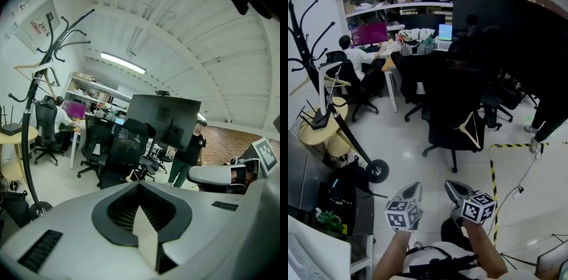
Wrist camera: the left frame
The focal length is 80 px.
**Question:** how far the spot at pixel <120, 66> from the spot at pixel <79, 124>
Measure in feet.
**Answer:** 8.1

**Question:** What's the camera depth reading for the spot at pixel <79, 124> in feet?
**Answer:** 5.0

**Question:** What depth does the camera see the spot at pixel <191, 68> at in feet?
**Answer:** 4.7

